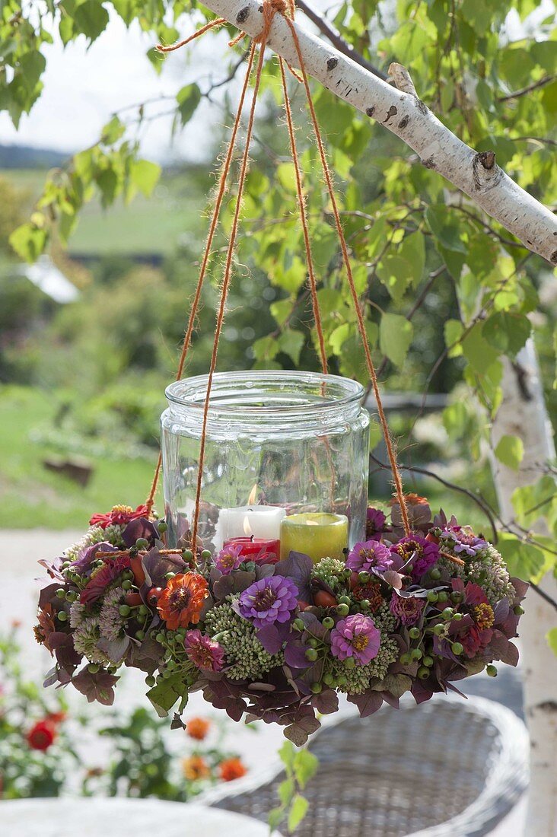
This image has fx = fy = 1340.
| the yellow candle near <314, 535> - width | 2.0 inches |
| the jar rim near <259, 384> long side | 6.7 inches |
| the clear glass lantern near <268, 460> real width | 5.9 inches |
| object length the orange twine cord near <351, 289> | 16.5 inches |
